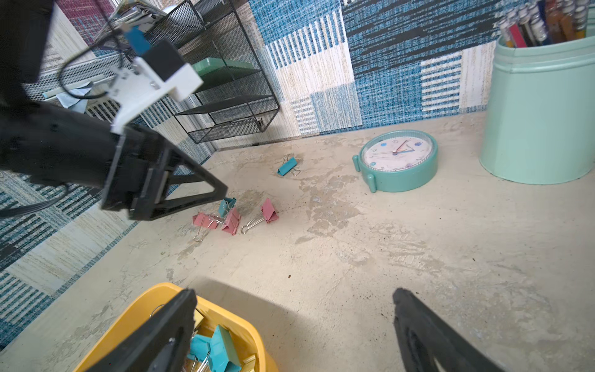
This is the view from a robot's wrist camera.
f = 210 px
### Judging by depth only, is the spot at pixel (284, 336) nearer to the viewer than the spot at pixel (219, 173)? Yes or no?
Yes.

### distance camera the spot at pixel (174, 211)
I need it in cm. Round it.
Approximately 21 centimetres.

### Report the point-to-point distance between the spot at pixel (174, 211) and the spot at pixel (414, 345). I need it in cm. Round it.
Approximately 21 centimetres.

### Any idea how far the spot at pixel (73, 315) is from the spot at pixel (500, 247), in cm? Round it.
Approximately 74 centimetres.

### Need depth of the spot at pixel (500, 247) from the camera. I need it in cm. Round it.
Approximately 23 centimetres.

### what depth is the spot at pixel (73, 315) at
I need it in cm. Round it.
Approximately 43 centimetres.

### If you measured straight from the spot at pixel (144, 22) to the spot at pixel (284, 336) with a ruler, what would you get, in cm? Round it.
Approximately 64 centimetres.

